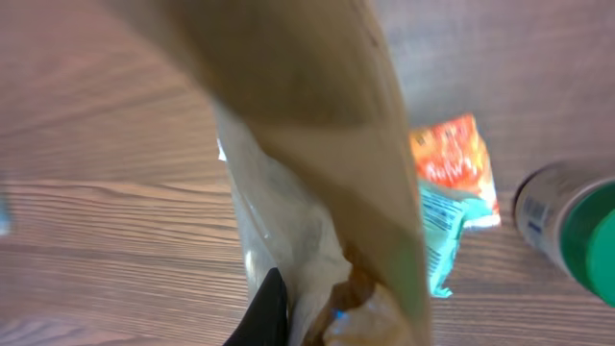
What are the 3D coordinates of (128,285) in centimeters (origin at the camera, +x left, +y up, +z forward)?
(18.1, -11.7, 31.6)

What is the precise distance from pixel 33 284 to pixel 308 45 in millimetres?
396

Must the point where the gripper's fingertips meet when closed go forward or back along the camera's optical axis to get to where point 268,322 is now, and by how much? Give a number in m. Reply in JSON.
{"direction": "back", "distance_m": 0.031}

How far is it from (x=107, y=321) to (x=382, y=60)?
1.233 feet

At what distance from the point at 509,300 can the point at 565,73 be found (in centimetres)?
16.6

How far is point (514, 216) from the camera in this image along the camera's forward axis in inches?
8.86

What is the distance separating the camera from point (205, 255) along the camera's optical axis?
29.0 centimetres

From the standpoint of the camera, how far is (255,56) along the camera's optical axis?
0.834ft

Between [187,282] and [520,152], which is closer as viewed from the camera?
[520,152]

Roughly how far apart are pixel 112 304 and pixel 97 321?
32 millimetres

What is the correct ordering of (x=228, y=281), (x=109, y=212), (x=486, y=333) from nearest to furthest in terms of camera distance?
(x=486, y=333) → (x=228, y=281) → (x=109, y=212)

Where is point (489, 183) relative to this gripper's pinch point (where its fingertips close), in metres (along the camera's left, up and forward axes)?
(-0.119, 0.027, 0.105)

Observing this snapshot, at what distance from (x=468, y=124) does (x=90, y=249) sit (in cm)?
36.6

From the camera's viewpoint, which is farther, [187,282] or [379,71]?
[187,282]

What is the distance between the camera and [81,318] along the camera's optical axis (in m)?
0.34

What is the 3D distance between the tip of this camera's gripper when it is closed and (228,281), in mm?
216

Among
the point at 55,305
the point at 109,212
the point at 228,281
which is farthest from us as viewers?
the point at 55,305

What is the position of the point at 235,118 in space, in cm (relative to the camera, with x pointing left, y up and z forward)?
(5.9, 4.5, 26.5)

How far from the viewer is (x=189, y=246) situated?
0.960ft

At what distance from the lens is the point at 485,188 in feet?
0.66

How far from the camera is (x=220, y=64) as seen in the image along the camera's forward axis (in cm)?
26.3

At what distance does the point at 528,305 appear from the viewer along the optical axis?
0.23 m

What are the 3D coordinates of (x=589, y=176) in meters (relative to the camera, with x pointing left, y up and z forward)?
(-0.157, -0.003, 0.170)

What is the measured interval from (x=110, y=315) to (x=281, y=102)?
0.29m

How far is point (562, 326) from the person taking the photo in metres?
0.23

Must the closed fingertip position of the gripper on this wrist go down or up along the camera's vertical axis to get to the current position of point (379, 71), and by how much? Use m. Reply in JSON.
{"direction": "up", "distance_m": 0.110}

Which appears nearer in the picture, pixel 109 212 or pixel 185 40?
pixel 185 40
